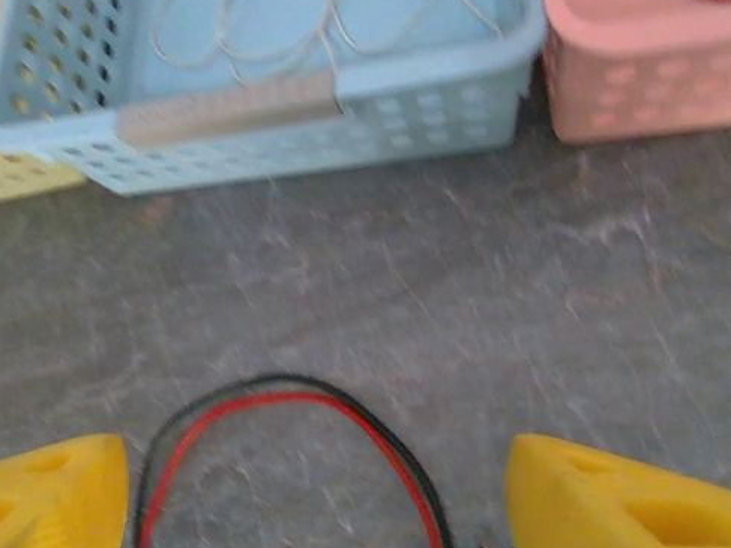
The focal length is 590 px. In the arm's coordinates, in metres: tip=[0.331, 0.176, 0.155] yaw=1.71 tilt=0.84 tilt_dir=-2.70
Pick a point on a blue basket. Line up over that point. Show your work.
Blue basket: at (53, 51)
Where the gripper would land: (438, 453)
Gap right in the picture ≈ -0.151 m
Gap up in the picture ≈ 0.171 m
Picture right, in the arm's axes = (cos(yaw), sin(yaw)) = (cos(1.71), sin(1.71)) = (-0.139, 0.990)
Picture up, in the arm's axes = (-sin(yaw), cos(yaw)) = (-0.990, -0.139)
Move = gap right · picture right + gap up · picture up = -0.151 · (-0.139, 0.990) + 0.171 · (-0.990, -0.139) = (-0.148, -0.173) m
Target = tip + move = (0.331, 0.176) + (-0.148, -0.173) = (0.183, 0.003) m
Length of the move = √((-0.148)² + (-0.173)²) = 0.228 m
Lined up already (within 0.02 m)? 0.228 ≥ 0.02, so no
